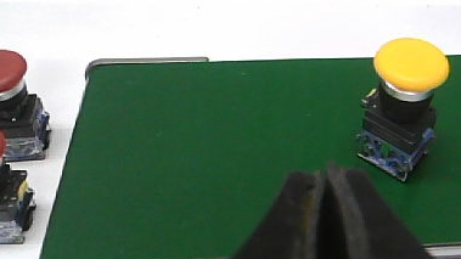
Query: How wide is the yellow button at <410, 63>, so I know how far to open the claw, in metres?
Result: It's about 0.037 metres across.
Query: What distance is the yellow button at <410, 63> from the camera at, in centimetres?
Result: I'd say 29.6 centimetres.
